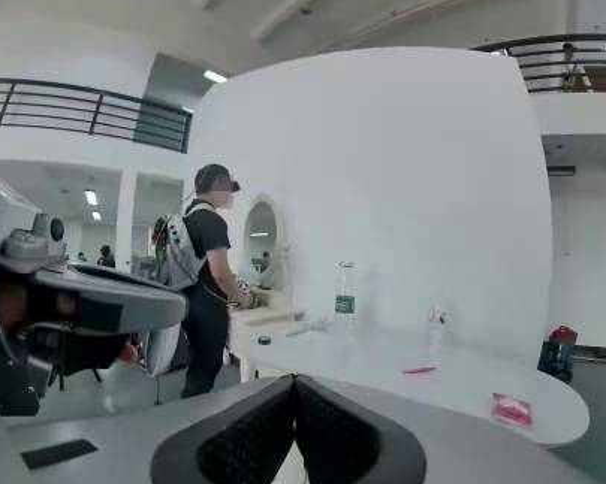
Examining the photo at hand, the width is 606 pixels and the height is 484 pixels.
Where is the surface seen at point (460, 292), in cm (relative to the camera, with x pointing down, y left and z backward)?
(18.2, -61.7, -77.1)

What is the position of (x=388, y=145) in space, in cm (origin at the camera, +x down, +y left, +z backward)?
(-47.8, -41.5, -104.9)

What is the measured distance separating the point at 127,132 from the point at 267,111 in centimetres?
258.6

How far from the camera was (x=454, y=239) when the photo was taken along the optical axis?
0.811m

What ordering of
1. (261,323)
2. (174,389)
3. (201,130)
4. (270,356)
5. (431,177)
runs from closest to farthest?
(270,356)
(431,177)
(261,323)
(174,389)
(201,130)

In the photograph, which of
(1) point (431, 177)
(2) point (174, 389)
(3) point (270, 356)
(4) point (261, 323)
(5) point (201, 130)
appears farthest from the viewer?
(5) point (201, 130)

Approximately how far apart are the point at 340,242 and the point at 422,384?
815mm

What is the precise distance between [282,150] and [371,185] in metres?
0.810

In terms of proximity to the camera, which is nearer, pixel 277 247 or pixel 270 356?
pixel 270 356

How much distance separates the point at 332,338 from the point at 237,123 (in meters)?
2.222

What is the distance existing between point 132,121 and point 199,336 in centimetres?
363.6

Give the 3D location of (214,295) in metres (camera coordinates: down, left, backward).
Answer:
(0.271, 0.461, -1.108)

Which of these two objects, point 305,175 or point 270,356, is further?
point 305,175

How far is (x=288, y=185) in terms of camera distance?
1525 mm

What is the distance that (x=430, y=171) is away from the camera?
90.2 cm

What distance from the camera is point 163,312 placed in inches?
5.18

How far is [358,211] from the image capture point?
1136 millimetres

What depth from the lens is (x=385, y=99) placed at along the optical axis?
3.514 feet

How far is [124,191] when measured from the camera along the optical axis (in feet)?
8.886

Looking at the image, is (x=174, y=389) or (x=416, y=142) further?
(x=174, y=389)

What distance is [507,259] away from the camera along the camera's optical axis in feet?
2.181

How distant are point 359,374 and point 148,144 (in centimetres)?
393.7

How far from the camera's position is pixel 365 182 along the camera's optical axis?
3.672ft
